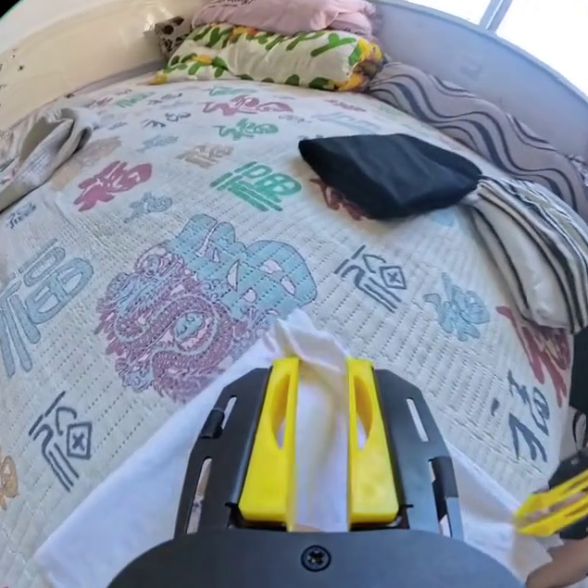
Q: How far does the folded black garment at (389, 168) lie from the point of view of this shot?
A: Around 14.1 inches.
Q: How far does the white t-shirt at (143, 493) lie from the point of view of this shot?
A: Around 5.3 inches.
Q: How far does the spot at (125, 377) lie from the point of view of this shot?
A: Around 7.1 inches.
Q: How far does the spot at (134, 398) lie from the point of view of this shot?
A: Around 6.8 inches.
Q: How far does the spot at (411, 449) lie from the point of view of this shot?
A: Around 2.5 inches.
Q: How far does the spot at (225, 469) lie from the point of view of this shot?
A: Around 2.5 inches.
